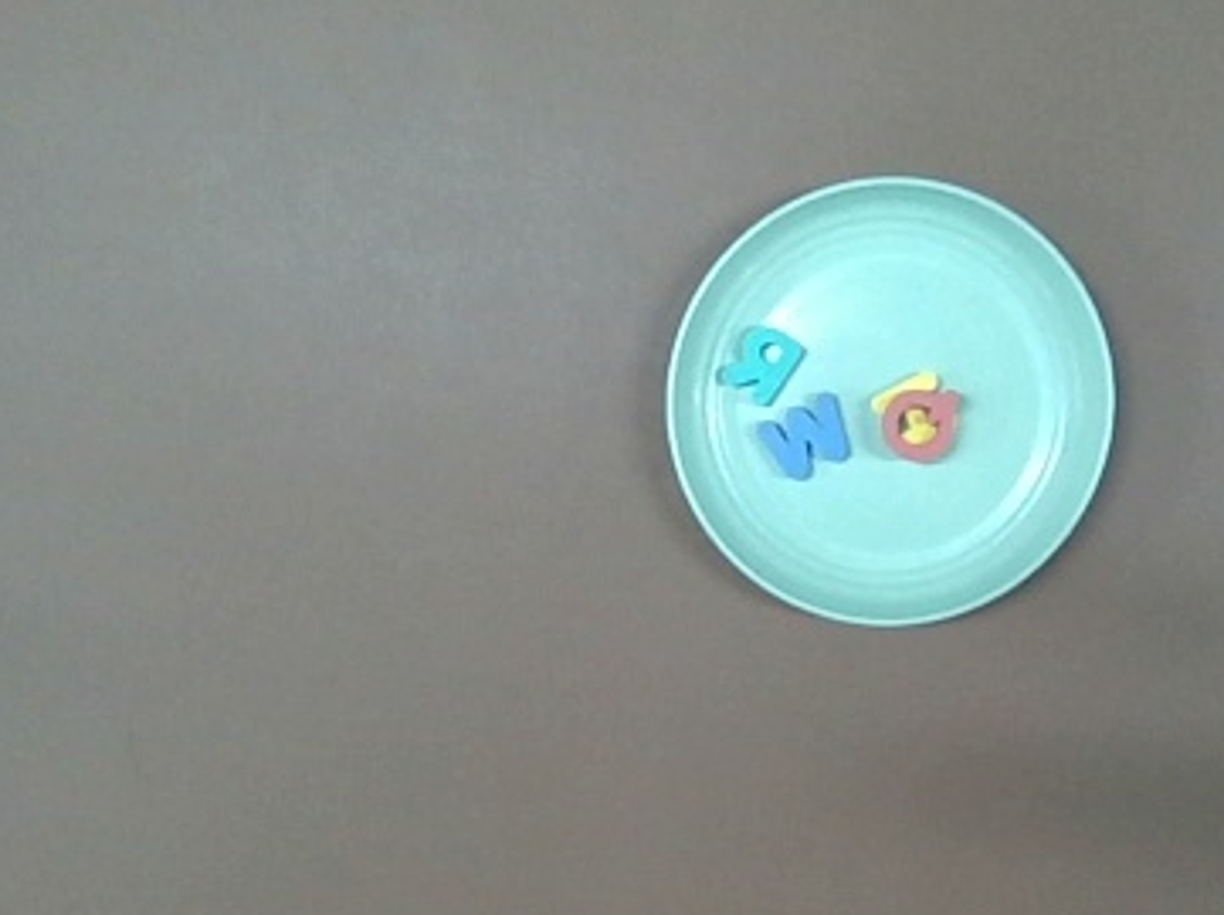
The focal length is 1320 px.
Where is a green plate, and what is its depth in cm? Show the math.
Location: (893, 276)
Edge pixels: (891, 177), (891, 625)
Size in pixels = 625 - 177 = 448 px
Real size ~ 20.1 cm
Distance from the camera = focal length * real size / size in pixels = 1320 * 20.1 / 448 = 59.2 cm
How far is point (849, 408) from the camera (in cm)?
61.3
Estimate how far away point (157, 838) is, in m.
0.668
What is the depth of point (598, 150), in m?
0.606
